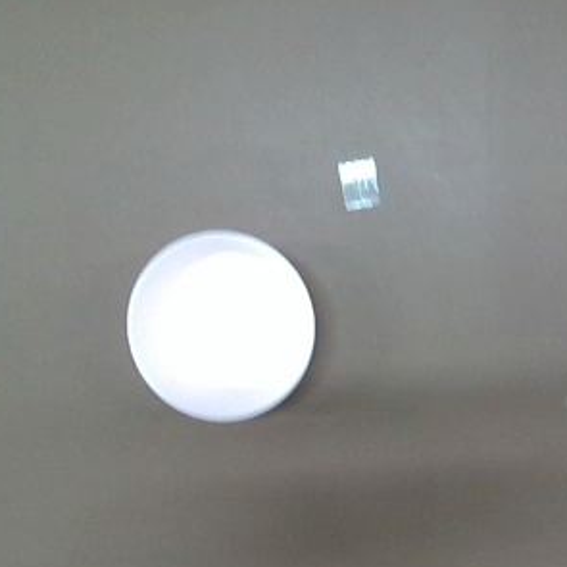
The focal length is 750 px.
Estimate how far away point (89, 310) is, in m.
0.52
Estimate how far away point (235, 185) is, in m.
0.51
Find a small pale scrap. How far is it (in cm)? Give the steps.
Position in the image: (358, 175)
Endpoints: (355, 160), (362, 207)
Apparent size = sqrt((362 - 355)^2 + (207 - 160)^2) = 48 px
Actual size: about 3.2 cm
Depth = focal length * actual size / apparent size = 750 * 3.2 / 48 = 50.0 cm
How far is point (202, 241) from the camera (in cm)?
50.0
